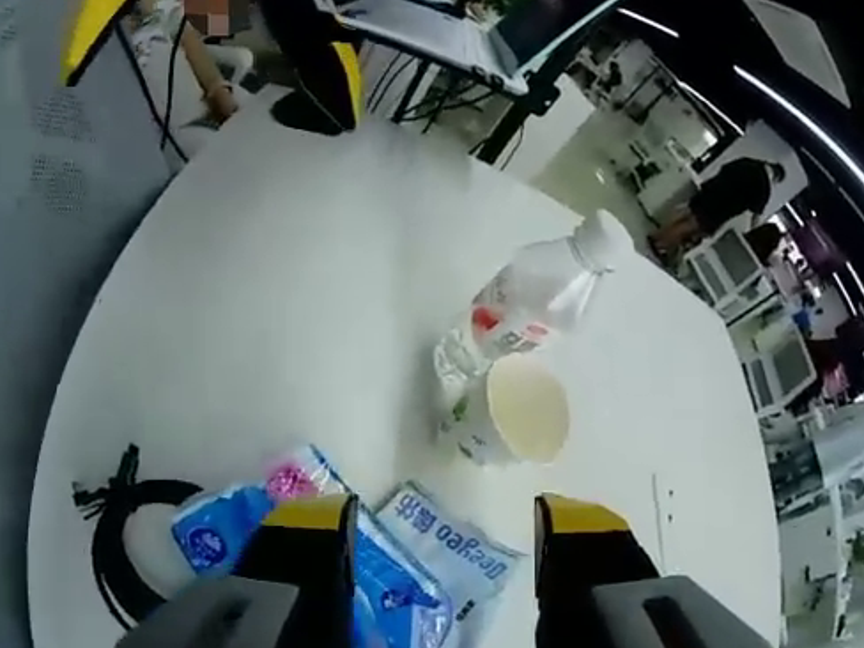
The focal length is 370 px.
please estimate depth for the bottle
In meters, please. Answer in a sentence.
The distance between the camera and the bottle comes out to 0.216 m.

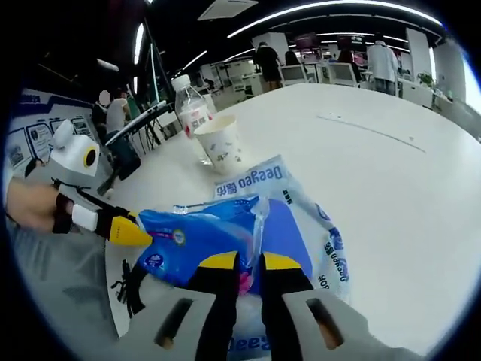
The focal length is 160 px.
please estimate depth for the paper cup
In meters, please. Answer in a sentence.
The distance between the camera and the paper cup comes out to 0.208 m.

